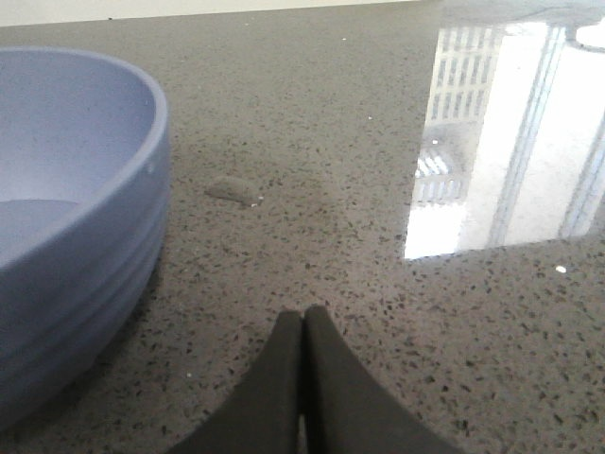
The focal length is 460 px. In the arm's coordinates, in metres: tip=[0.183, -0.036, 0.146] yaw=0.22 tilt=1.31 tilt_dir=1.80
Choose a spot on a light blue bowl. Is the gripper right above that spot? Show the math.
Light blue bowl: pixel (66, 218)
Going straight down, the gripper lands at: (314, 411)
Gap right in the picture ≈ -0.051 m
Gap up in the picture ≈ 0.008 m
Picture right, in the arm's axes = (cos(yaw), sin(yaw)) = (cos(0.22), sin(0.22)) = (0.976, 0.218)
Picture up, in the arm's axes = (-sin(yaw), cos(yaw)) = (-0.218, 0.976)
Move = gap right × picture right + gap up × picture up = -0.051 × (0.976, 0.218) + 0.008 × (-0.218, 0.976) = (-0.052, -0.003) m
Goal = tip + move = (0.183, -0.036) + (-0.052, -0.003) = (0.131, -0.039) m
Distance to move = √((-0.052)² + (-0.003)²) = 0.052 m
Lined up (within 0.02 m)? 0.052 ≥ 0.02, so no
